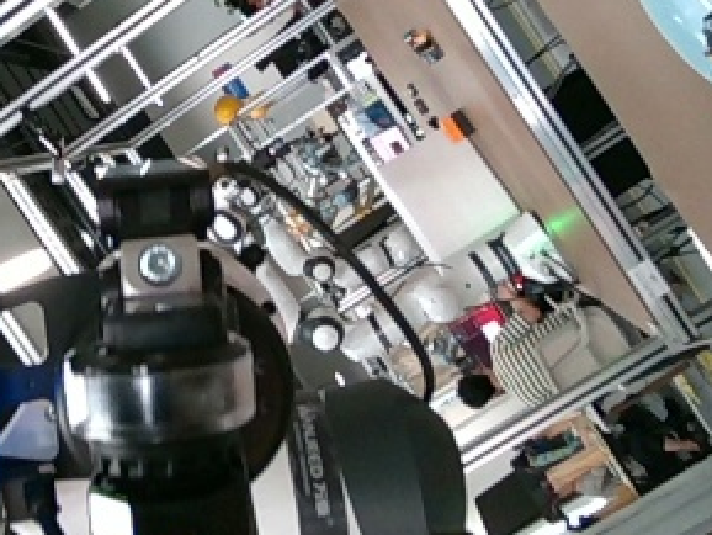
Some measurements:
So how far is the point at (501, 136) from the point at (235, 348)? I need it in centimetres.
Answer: around 231.3 centimetres
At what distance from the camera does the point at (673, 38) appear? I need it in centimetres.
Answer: around 93.9 centimetres
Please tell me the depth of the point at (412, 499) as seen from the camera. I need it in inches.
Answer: around 17.5 inches
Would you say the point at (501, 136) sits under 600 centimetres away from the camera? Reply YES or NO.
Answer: YES
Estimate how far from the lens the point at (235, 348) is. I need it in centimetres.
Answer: around 17.5 centimetres
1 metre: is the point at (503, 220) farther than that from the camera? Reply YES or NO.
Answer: YES
